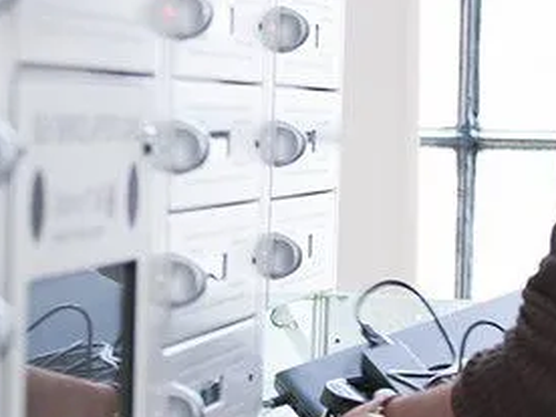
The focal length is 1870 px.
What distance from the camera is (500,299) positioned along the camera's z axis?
5.98 ft

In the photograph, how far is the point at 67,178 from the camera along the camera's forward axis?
1.21 meters

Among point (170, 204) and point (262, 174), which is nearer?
point (170, 204)

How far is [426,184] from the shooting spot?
2.63 meters

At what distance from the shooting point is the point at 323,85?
1.83 m

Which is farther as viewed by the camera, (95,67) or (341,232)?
(341,232)

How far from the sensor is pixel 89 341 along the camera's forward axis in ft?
4.30

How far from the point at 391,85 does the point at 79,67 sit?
49.6 inches

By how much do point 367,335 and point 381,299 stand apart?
380 mm

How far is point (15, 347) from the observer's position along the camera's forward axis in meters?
1.15

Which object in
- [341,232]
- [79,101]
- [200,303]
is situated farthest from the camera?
[341,232]

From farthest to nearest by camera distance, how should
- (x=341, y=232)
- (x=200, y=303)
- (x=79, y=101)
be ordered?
(x=341, y=232) → (x=200, y=303) → (x=79, y=101)

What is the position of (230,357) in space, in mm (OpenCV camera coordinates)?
(-40, 127, 1602)

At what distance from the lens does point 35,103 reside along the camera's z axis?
45.3 inches

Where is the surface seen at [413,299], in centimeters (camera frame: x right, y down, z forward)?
(15, 10, 213)

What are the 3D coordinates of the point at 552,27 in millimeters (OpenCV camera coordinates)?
(385, -253, 2604)

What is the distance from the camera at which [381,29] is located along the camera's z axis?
2.44 m

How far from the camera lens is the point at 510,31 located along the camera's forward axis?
2.60 m

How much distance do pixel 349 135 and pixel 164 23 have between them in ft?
3.61

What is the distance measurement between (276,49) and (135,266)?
358mm

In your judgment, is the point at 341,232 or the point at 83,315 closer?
the point at 83,315

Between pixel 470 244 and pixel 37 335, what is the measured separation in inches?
58.5

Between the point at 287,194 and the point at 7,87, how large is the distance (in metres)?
0.65
